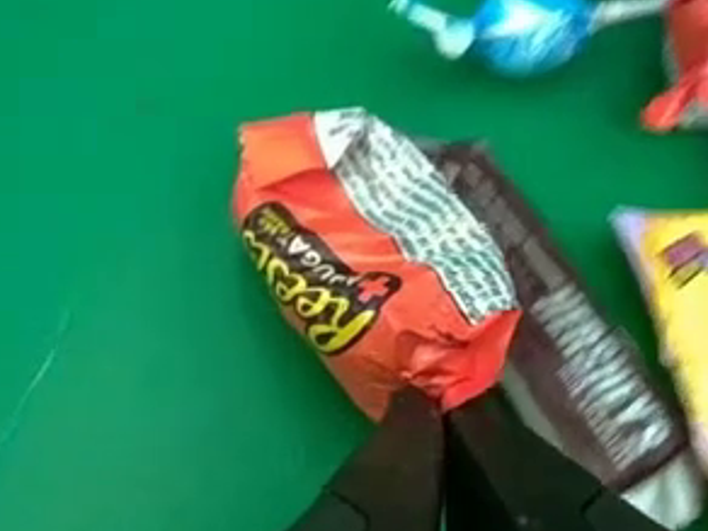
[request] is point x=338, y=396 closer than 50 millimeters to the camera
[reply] No.
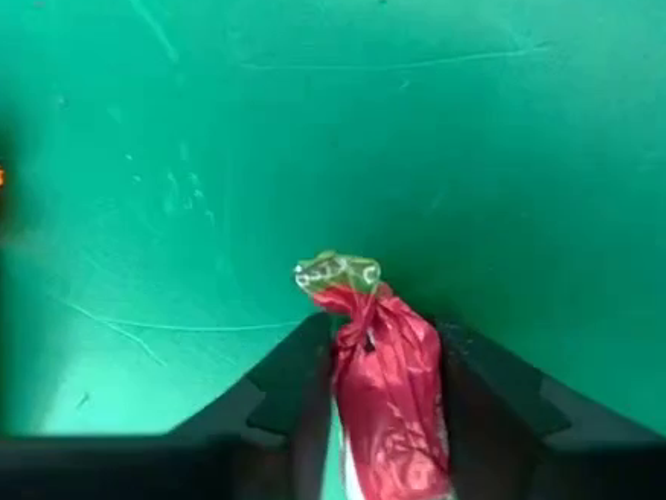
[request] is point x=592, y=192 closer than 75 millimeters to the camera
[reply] No.
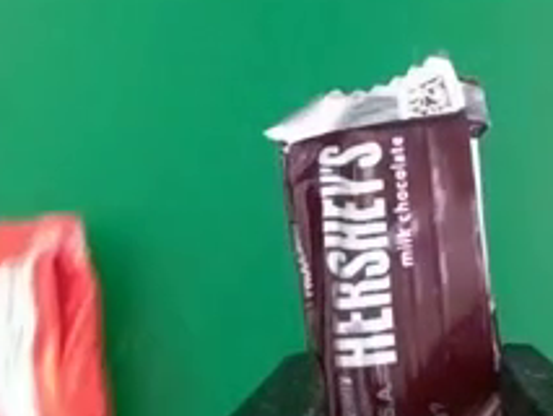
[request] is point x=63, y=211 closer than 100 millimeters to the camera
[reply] No.
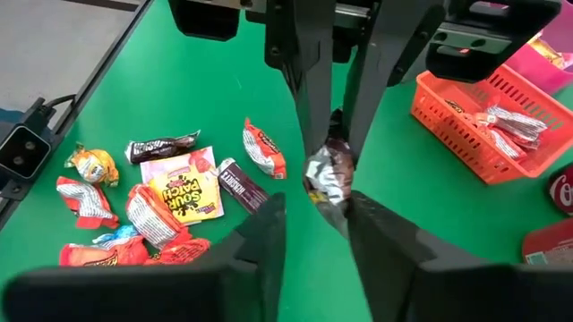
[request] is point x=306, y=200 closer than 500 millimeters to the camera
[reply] Yes.
